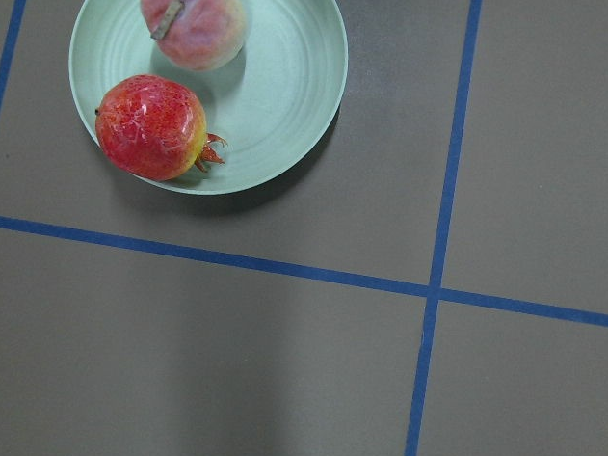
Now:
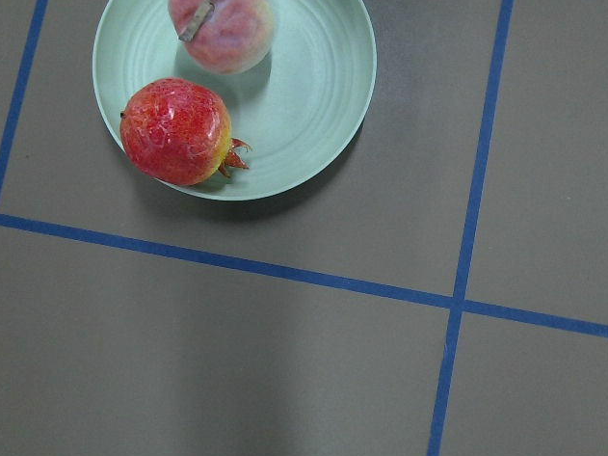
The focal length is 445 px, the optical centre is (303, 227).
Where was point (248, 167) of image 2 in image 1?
[224, 161]
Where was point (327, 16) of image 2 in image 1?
[300, 13]
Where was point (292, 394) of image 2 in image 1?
[273, 385]
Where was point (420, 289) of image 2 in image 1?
[397, 279]
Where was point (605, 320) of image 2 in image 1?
[579, 305]
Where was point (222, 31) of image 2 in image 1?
[192, 28]
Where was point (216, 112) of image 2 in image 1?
[189, 107]
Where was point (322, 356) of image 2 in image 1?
[301, 346]
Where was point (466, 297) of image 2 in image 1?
[442, 286]
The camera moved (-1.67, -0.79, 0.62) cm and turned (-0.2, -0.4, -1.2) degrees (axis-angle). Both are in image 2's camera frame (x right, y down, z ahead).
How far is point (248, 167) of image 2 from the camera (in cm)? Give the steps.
Same point in image 1: (224, 161)
Lens distortion: small
Without the rotation = (224, 161) rotated by (0.2, 0.4, 1.2) degrees = (229, 158)
Disparity in x = 229 − 248 = -19 px
Pixels from centre = 229 − 303 = -74 px
Depth = (focal length × move right − pixels from centre × move ahead) / disparity = (445 × (-1.67) − (-74) × 0.62) / (-19) = (-743.15 − (-45.88)) / (-19) = -697.27 / (-19) = 36.7 cm
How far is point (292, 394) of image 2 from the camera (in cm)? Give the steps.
Same point in image 1: (273, 385)
Lens distortion: small
Without the rotation = (273, 385) rotated by (0.2, 0.4, 1.2) degrees = (273, 383)
Disparity in x = 273 − 292 = -19 px
Pixels from centre = 273 − 303 = -30 px
Depth = (focal length × move right − pixels from centre × move ahead) / disparity = (445 × (-1.67) − (-30) × 0.62) / (-19) = (-743.15 − (-18.6)) / (-19) = -724.55 / (-19) = 38.1 cm
